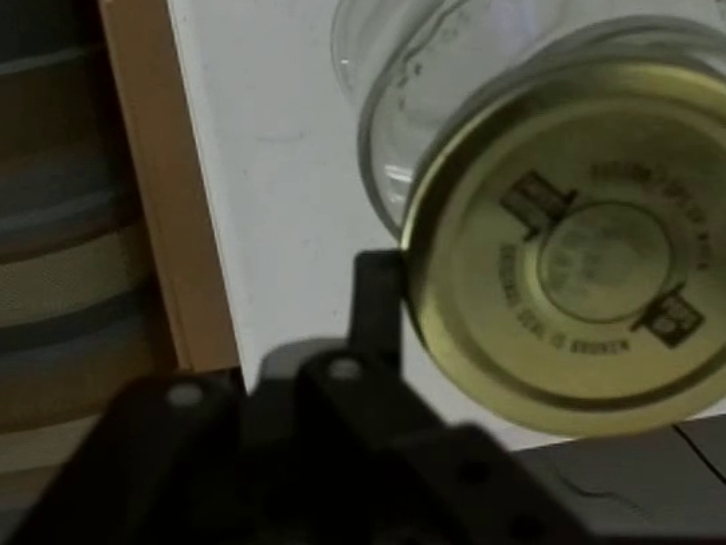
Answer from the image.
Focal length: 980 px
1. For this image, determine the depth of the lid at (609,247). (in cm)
Approx. 15.6cm
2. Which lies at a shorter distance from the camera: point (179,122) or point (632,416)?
Point (632,416)
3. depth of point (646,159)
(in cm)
Approx. 15.1cm
